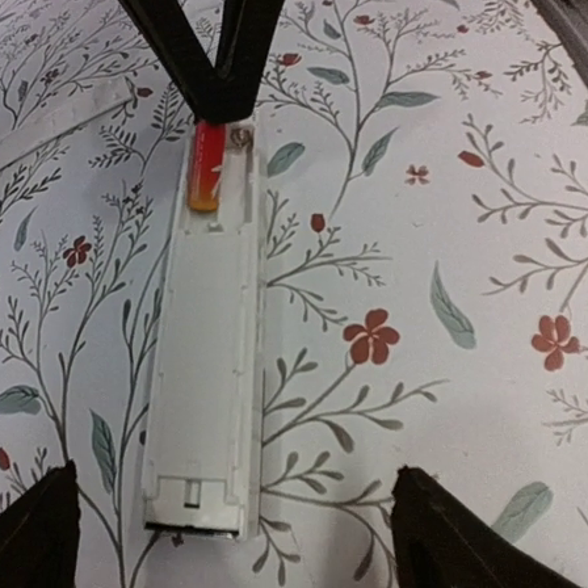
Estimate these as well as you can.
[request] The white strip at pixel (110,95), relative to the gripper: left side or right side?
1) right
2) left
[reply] 2
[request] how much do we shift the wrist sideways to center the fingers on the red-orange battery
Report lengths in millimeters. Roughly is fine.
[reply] Left 9 mm.
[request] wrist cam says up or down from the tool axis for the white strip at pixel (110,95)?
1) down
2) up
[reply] 2
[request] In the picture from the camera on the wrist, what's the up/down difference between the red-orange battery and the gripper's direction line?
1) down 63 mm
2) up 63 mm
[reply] 2
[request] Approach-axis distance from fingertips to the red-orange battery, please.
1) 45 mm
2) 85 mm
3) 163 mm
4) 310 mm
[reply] 2
